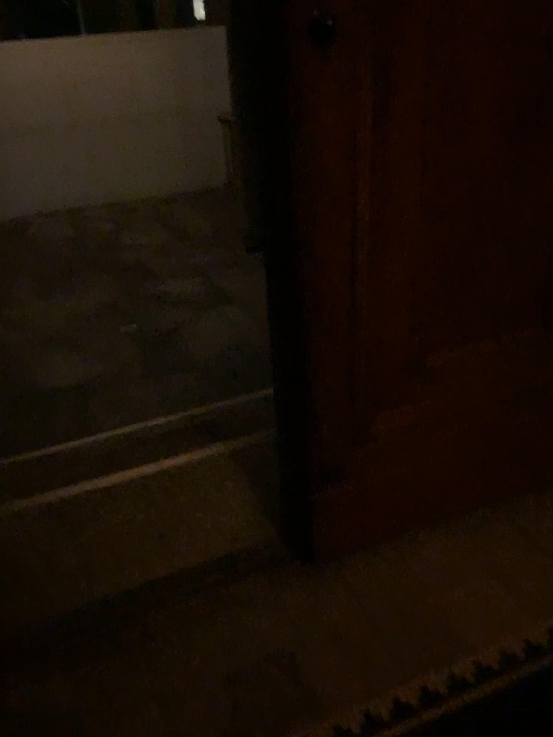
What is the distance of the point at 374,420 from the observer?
1745mm

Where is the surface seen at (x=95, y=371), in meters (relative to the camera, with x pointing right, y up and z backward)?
(-1.32, -0.08, -4.46)

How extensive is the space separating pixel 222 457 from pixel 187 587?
0.58 m

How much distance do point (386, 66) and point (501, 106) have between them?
35 centimetres

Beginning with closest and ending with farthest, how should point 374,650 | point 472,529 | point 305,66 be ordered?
point 305,66 → point 374,650 → point 472,529

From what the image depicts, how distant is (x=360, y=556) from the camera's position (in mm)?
1880

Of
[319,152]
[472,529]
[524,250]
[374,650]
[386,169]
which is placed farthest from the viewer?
[472,529]

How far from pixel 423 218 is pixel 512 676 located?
116 cm

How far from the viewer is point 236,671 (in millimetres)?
1562

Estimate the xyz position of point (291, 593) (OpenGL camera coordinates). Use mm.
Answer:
(45, -676, -1769)

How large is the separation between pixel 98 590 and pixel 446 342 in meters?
1.24

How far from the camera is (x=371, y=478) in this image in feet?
6.06

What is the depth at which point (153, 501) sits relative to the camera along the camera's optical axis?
6.90ft

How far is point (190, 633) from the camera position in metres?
1.66

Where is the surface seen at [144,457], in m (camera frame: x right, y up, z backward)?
(-0.52, -0.39, -2.42)

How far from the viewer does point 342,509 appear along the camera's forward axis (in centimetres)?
186

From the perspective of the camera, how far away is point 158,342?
482 centimetres

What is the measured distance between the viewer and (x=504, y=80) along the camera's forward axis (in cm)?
143

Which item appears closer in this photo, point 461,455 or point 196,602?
point 196,602

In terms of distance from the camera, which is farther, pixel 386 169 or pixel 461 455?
pixel 461 455

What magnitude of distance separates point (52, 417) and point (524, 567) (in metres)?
3.06

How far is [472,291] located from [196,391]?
2.66 m

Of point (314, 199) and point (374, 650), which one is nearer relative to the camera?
point (314, 199)
